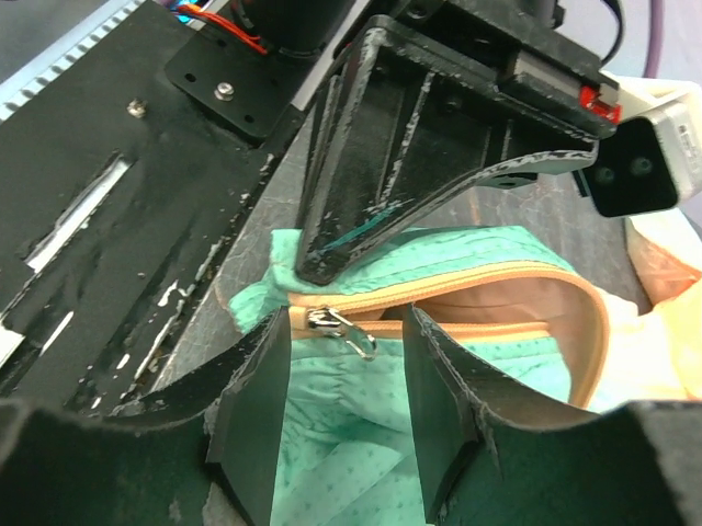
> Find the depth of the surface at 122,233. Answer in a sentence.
The surface at 122,233 is at a depth of 23.1 cm.
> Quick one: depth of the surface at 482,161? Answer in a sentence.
Relative to the camera, the surface at 482,161 sits at a depth of 17.5 cm.
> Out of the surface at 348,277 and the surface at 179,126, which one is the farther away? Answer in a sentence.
Checking the surface at 348,277 against the surface at 179,126, the farther from the camera turns out to be the surface at 179,126.
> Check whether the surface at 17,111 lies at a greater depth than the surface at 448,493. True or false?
True.
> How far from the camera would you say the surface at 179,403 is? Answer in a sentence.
The distance from the camera to the surface at 179,403 is 7.5 cm.
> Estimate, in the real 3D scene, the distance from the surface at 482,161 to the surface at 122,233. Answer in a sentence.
Measured point to point, the surface at 482,161 and the surface at 122,233 are 17.2 cm apart.
